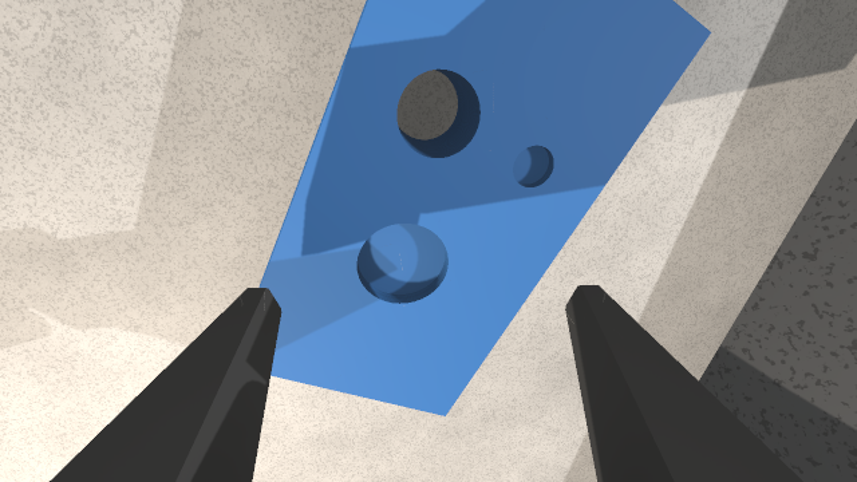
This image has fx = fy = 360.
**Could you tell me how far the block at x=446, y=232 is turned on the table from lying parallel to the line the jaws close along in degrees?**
63

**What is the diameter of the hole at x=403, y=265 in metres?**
0.04

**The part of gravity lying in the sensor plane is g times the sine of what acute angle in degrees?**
27

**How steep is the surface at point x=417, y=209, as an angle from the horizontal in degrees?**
0

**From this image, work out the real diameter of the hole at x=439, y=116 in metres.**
0.03

